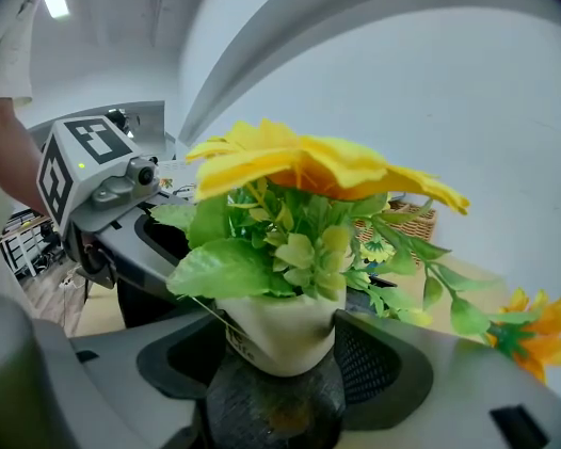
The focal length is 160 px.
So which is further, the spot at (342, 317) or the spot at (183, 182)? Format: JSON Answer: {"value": "spot at (183, 182)"}
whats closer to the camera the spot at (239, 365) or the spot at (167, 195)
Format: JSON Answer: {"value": "spot at (239, 365)"}
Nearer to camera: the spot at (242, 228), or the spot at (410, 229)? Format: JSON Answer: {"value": "spot at (242, 228)"}
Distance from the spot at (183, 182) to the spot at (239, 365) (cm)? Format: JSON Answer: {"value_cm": 146.8}
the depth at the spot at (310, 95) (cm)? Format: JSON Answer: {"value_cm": 45.9}
